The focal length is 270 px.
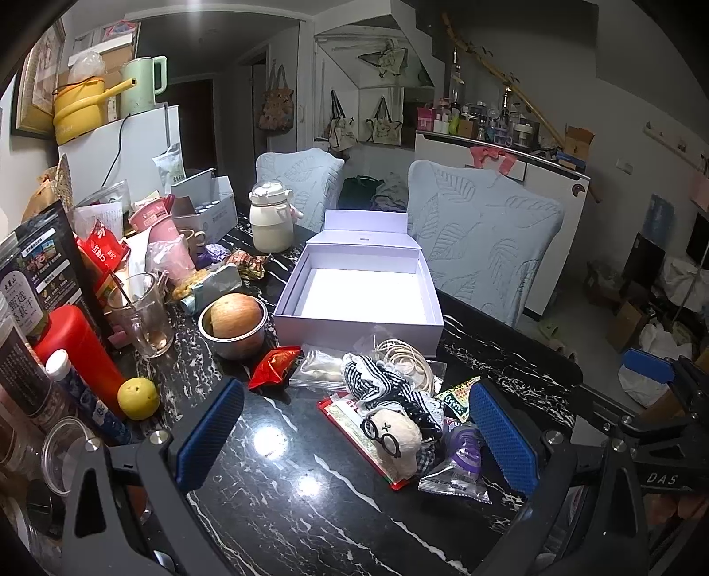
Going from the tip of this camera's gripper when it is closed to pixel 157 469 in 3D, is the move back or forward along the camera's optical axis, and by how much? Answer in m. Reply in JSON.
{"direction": "back", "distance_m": 0.083}

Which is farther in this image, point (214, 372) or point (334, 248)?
point (334, 248)

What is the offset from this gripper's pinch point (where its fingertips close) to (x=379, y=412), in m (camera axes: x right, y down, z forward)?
(0.023, 0.062, 0.090)

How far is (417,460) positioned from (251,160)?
3385 millimetres

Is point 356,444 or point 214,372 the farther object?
point 214,372

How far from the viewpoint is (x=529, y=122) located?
3.964ft

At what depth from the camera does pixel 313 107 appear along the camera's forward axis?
1688mm

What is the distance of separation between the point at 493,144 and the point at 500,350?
5.256 feet

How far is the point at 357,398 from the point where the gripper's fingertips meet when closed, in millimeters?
165

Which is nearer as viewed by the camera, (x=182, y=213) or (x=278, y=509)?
(x=278, y=509)

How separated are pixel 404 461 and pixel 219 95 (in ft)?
13.583

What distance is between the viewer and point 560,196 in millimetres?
1108

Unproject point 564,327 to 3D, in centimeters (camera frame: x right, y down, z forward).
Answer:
(144.9, 18.8, 144.8)

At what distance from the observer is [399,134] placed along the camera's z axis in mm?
2354

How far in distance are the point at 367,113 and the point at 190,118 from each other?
7.966 feet

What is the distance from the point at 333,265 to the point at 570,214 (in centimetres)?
143.8

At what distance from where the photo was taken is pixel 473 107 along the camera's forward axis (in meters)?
1.385

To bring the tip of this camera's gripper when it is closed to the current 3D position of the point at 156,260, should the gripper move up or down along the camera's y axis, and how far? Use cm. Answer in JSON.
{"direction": "up", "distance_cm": 9.7}

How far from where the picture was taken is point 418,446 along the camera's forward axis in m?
0.189

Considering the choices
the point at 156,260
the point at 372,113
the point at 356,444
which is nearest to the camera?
the point at 356,444

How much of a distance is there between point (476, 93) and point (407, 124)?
0.991m

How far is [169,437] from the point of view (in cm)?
6.2

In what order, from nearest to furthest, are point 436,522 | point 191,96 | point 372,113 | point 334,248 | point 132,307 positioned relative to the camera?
point 436,522 < point 132,307 < point 334,248 < point 372,113 < point 191,96

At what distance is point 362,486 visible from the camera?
0.726 feet

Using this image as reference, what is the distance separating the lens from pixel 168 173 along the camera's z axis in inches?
20.71

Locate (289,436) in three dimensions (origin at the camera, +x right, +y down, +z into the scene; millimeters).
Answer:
(-70, 149, 265)

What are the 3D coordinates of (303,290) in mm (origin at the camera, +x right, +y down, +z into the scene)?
(-89, -16, 475)
